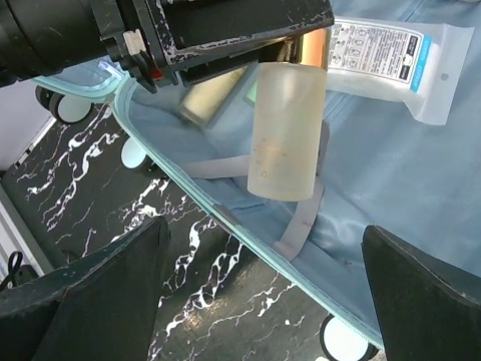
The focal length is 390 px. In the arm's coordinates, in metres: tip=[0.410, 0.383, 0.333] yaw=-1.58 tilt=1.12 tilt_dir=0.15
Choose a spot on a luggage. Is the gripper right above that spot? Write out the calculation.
Luggage: at (474, 189)
Spot straight below the gripper: (353, 253)
Error right in the picture: about 0.123 m
Error up in the picture: about 0.059 m
Picture right, in the arm's axes = (cos(yaw), sin(yaw)) = (cos(-1.58), sin(-1.58)) = (-0.009, -1.000)
Picture up, in the arm's axes = (-sin(yaw), cos(yaw)) = (1.000, -0.009)
Move = error right * picture right + error up * picture up = 0.123 * (-0.009, -1.000) + 0.059 * (1.000, -0.009) = (0.058, -0.124) m
New position = tip + move = (0.410, 0.383) + (0.058, -0.124) = (0.468, 0.259) m
Length of the move = sqrt(0.058^2 + (-0.124)^2) = 0.137 m
Lined up (within 0.02 m)? 0.137 >= 0.02, so no
